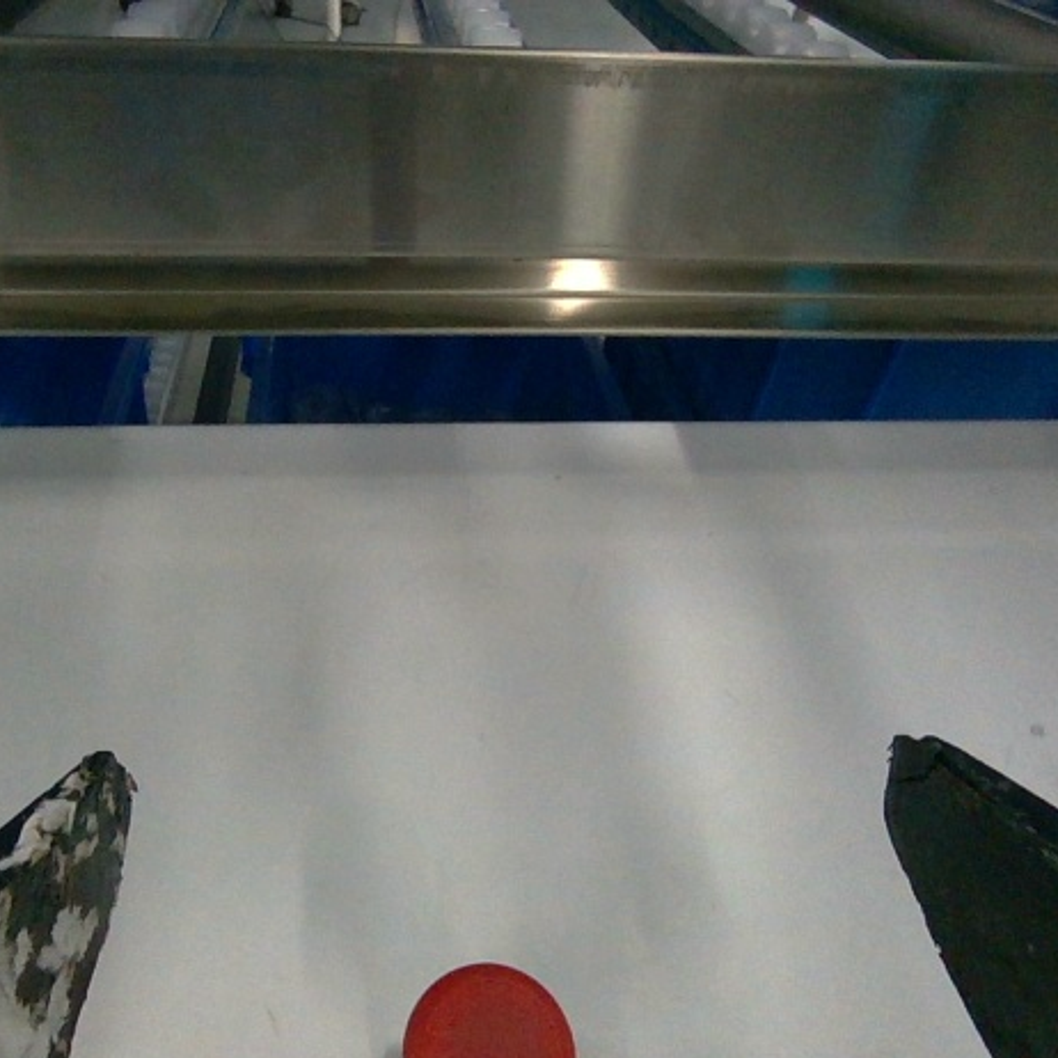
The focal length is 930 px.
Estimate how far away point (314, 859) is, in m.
0.298
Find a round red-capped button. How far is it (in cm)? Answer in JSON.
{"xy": [491, 1036], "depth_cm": 19.8}
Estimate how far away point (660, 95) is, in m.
0.291
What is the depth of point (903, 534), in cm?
40.8
